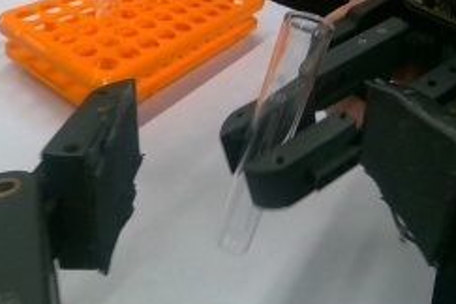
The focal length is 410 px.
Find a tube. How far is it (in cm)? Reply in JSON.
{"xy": [304, 32], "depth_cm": 11.8}
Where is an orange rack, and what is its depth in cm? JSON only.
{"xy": [181, 19], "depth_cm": 36.6}
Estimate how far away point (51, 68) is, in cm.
31.9
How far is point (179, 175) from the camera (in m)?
0.287
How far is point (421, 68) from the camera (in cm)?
16.6
